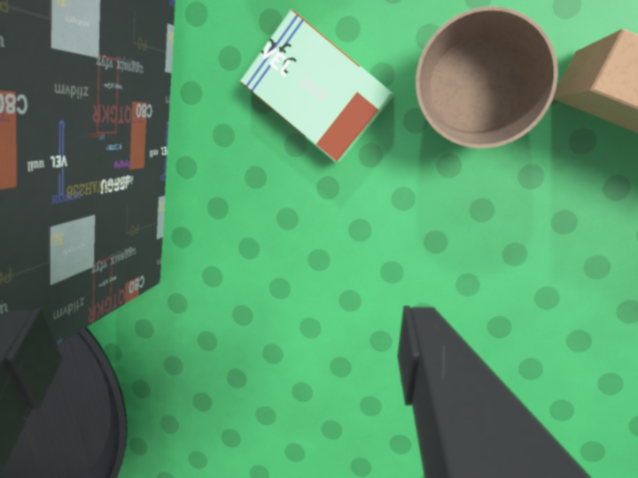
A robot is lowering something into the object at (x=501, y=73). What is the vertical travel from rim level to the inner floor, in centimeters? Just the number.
3.8

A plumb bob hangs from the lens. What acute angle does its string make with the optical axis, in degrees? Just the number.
16

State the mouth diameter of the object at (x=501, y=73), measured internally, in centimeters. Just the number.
5.1

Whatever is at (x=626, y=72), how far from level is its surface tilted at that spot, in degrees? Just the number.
0

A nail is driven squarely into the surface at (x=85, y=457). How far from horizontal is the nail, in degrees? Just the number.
90

